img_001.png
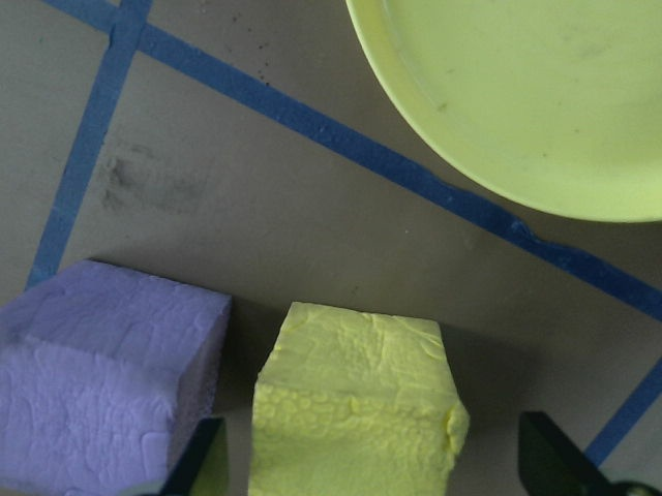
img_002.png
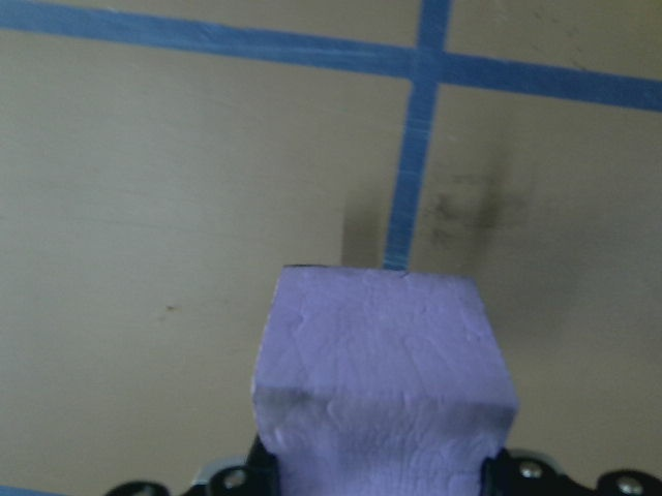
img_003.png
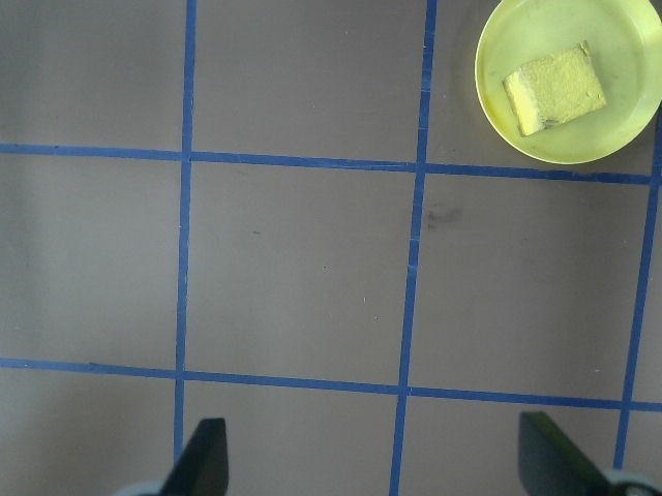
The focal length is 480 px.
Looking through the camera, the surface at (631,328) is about 49.8 cm away.
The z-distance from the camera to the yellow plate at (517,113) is 45.9 cm.
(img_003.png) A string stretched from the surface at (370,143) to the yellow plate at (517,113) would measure 14.4 cm.
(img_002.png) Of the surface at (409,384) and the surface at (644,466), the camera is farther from the surface at (644,466).
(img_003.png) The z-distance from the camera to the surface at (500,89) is 47.4 cm.
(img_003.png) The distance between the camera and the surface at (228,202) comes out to 50.2 cm.
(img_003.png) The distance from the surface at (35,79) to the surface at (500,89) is 47.7 cm.
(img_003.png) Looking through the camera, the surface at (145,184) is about 50.4 cm away.
